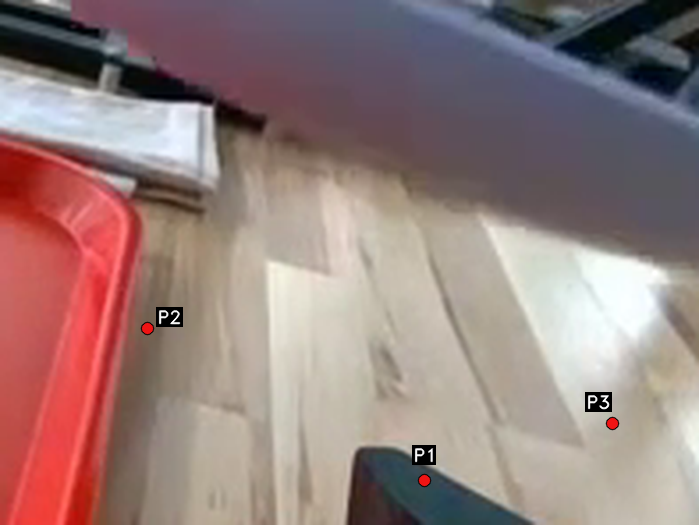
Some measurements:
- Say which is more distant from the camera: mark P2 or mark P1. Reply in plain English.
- Mark P2 sits farther back.
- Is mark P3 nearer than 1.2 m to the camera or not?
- yes
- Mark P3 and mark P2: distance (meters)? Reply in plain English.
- I'd say 0.204 m.
